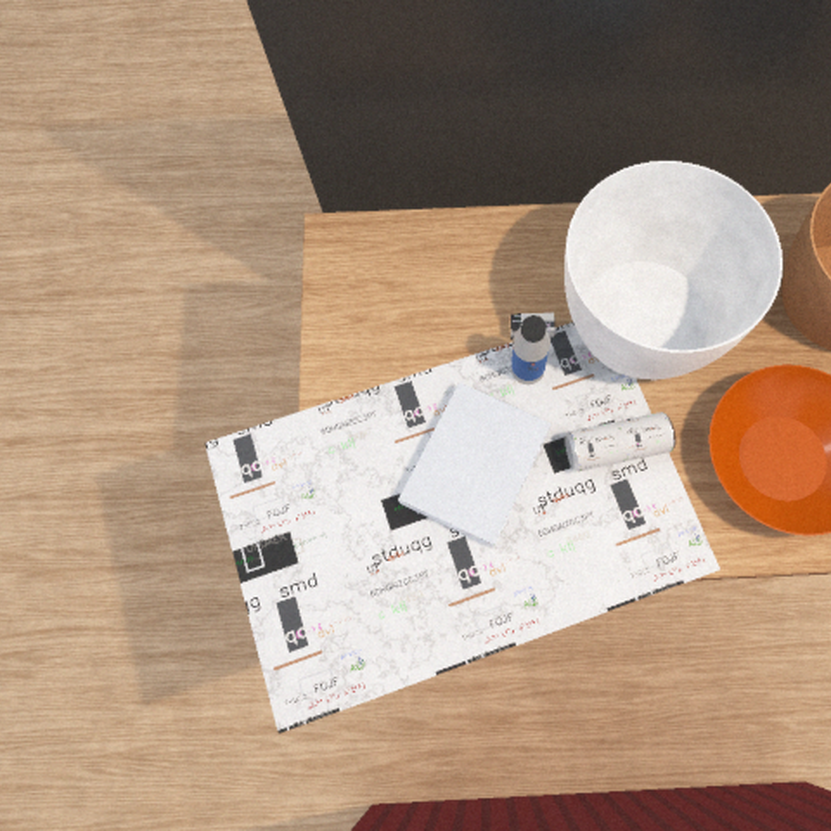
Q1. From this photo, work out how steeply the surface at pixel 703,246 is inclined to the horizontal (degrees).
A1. 75 degrees

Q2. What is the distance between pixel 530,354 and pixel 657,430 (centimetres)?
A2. 18.8 cm

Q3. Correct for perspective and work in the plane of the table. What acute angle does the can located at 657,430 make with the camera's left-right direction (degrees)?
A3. 11 degrees

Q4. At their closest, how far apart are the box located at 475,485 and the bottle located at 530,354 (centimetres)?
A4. 4.4 cm

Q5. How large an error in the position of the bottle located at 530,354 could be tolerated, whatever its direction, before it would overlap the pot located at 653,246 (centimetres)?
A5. 3.7 cm

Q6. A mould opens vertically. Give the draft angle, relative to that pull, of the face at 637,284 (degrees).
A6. 90 degrees

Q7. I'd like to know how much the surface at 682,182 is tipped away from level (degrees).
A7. 87 degrees

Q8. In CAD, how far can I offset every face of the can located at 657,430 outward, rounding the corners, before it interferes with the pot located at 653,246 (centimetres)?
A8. 4.3 cm

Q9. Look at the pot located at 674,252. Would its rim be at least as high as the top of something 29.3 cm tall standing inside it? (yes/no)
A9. no

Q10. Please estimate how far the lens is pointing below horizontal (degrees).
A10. 71 degrees

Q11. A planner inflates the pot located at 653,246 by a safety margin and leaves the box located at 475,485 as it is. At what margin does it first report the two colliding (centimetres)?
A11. 10.6 cm

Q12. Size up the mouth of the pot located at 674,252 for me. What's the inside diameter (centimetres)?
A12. 24.9 cm

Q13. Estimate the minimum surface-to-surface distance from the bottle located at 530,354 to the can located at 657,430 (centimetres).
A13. 8.7 cm

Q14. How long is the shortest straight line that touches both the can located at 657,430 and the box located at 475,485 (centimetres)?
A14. 2.3 cm

